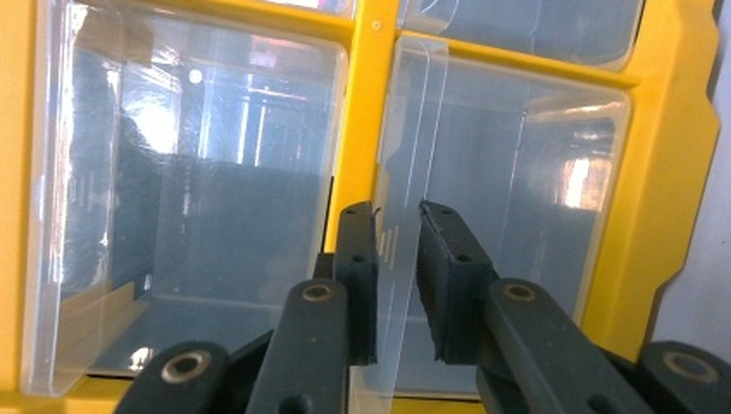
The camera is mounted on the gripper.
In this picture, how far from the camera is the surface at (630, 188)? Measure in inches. Somewhere near 4.7 inches.
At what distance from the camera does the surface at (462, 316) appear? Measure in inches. 2.9 inches from the camera.
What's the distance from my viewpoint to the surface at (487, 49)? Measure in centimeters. The camera is 9.6 centimeters from the surface at (487, 49).
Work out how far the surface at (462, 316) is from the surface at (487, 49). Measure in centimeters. About 6.7 centimeters apart.
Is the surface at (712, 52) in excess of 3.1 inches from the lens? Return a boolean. True
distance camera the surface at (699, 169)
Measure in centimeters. About 11.6 centimeters.
